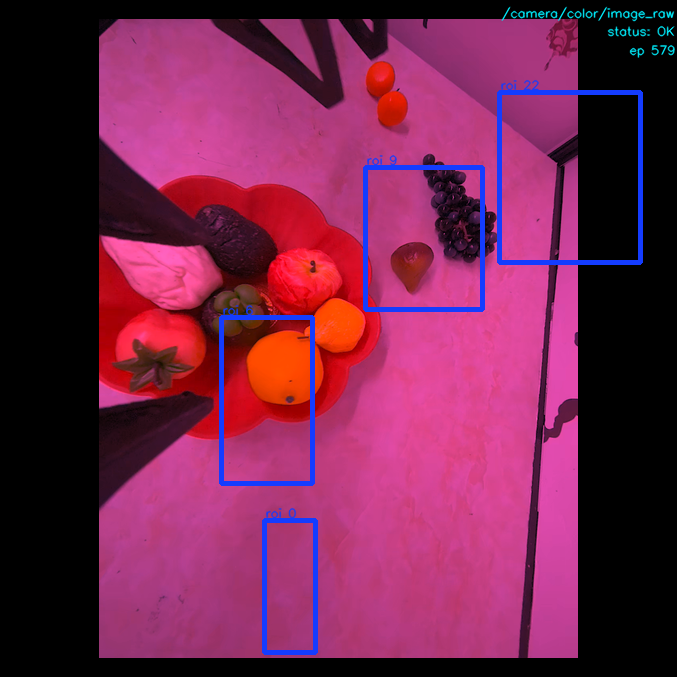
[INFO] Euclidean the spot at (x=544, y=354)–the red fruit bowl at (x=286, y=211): 474 millimetres.
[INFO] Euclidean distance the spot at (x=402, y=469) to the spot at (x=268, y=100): 515 millimetres.
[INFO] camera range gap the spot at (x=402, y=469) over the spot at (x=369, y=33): 147 millimetres.
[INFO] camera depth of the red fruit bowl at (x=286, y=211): 297 millimetres.
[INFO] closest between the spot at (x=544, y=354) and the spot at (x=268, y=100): The spot at (x=268, y=100).
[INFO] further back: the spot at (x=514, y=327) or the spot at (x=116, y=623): The spot at (x=514, y=327).
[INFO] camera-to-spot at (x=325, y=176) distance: 361 millimetres.
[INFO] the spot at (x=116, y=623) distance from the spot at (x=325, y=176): 497 millimetres.
